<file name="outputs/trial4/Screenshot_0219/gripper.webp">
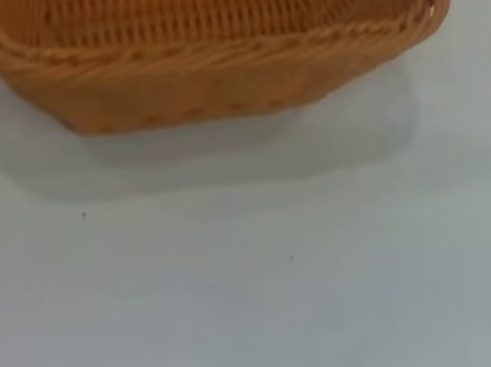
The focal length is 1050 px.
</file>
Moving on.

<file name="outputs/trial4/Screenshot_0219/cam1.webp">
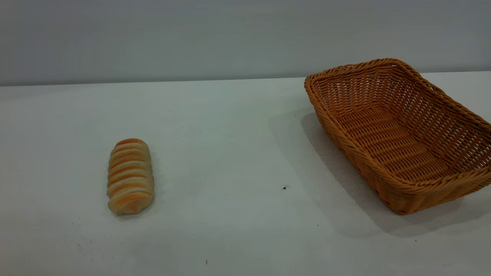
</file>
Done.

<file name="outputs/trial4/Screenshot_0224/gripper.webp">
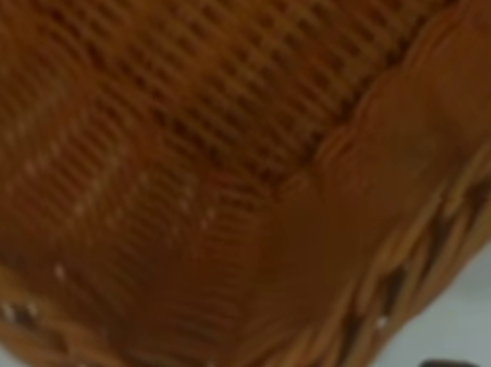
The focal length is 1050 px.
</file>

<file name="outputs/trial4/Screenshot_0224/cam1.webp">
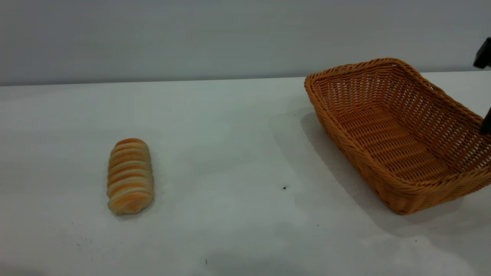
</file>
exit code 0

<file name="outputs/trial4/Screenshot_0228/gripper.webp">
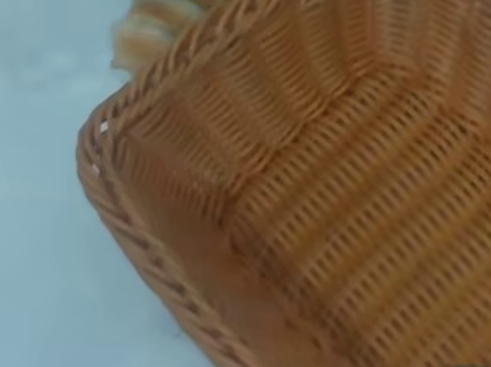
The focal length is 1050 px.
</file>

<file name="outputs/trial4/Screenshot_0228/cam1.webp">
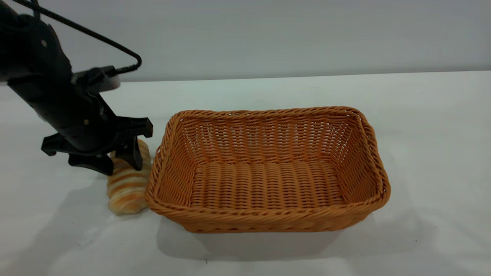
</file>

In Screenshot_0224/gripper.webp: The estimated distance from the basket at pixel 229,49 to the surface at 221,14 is one centimetre.
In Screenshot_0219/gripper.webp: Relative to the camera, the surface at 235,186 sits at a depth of forty-seven centimetres.
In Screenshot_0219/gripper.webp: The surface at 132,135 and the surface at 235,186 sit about five centimetres from each other.
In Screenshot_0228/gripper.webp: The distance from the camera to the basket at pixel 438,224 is forty-eight centimetres.
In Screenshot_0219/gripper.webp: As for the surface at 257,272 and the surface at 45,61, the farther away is the surface at 257,272.
